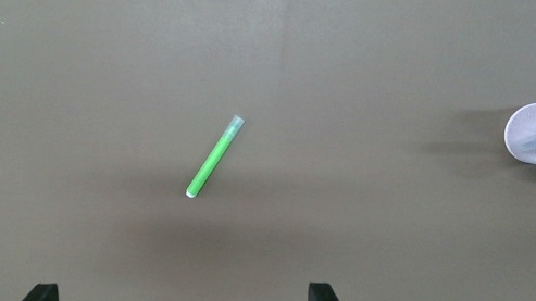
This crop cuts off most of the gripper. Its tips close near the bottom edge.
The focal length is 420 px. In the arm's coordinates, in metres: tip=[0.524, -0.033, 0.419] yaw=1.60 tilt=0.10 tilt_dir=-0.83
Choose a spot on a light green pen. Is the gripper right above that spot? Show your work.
Light green pen: pixel (237, 122)
Where the gripper would land: (226, 131)
Offset right in the image ≈ 0.015 m
Offset up in the image ≈ 0.013 m
Image right, in the arm's axes = (cos(yaw), sin(yaw)) = (cos(1.60), sin(1.60)) = (-0.029, 1.000)
Image up, in the arm's axes = (-sin(yaw), cos(yaw)) = (-1.000, -0.029)
Move = offset right × image right + offset up × image up = 0.015 × (-0.029, 1.000) + 0.013 × (-1.000, -0.029) = (-0.013, 0.015) m
Target = tip + move = (0.524, -0.033) + (-0.013, 0.015) = (0.511, -0.018) m
Distance to move = √((-0.013)² + 0.015²) = 0.01985 m
Lined up (within 0.02 m)? 0.01985 < 0.02, so yes
